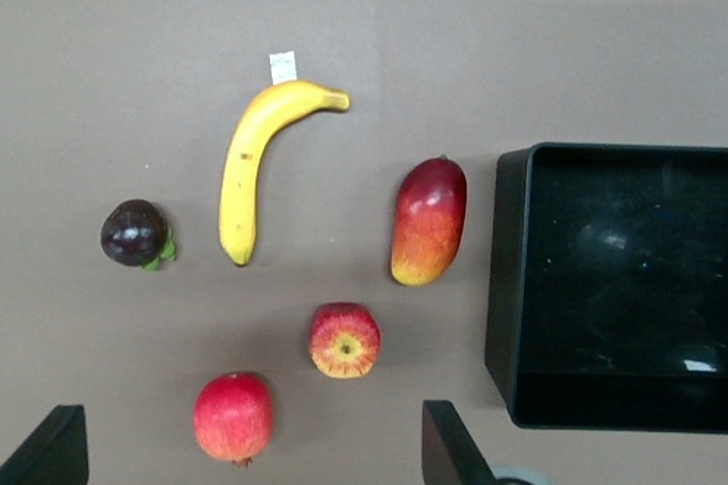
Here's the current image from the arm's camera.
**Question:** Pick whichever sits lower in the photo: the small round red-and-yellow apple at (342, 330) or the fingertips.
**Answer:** The fingertips

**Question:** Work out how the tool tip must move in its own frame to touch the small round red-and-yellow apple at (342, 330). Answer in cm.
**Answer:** Right by 5.3 cm, then down by 8.2 cm, then forward by 33.6 cm

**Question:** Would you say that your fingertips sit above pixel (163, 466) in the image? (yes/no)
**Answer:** Yes

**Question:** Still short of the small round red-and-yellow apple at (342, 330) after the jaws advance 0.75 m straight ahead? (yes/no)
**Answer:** No

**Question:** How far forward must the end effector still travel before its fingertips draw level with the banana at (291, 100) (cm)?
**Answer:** 36.8 cm

